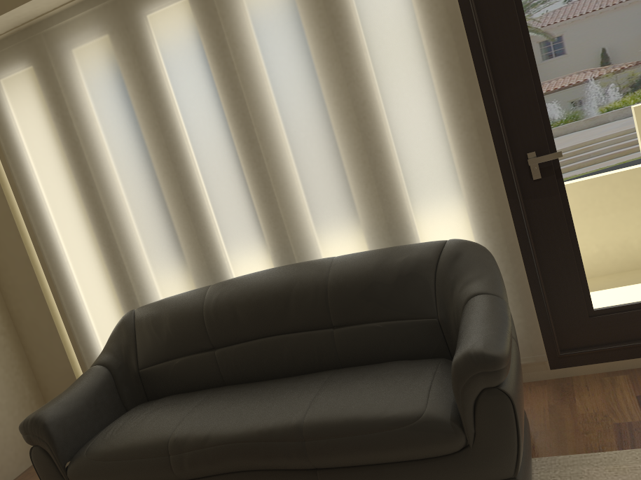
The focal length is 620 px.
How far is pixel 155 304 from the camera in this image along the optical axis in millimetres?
3474

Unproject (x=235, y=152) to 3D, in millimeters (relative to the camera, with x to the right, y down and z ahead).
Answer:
(-460, -476, 3364)

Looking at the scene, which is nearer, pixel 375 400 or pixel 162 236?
pixel 375 400

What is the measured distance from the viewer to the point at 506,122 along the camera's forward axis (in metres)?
2.95

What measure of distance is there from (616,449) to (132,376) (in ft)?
7.87

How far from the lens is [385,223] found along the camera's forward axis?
321 cm

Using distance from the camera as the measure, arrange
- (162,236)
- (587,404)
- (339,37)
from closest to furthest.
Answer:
(587,404)
(339,37)
(162,236)

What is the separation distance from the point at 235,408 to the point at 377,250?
1.00m

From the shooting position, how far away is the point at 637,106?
280cm

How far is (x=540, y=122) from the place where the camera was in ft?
9.54

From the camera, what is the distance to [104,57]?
11.4 ft

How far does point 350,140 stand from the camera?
3.16 m

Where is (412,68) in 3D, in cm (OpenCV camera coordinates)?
(44, -82, 298)

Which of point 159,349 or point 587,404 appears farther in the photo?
point 159,349

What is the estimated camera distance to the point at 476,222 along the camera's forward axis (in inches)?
121

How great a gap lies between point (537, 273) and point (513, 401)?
3.42ft

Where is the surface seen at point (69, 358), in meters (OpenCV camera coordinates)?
(-1.69, 0.80, 4.13)

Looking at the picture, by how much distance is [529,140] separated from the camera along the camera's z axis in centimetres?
294

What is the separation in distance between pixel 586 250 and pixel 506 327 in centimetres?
91

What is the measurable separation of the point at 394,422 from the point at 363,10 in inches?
74.7

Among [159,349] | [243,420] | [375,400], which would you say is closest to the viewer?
[375,400]

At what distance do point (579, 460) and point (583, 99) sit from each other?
5.16 ft

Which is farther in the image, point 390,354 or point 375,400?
point 390,354
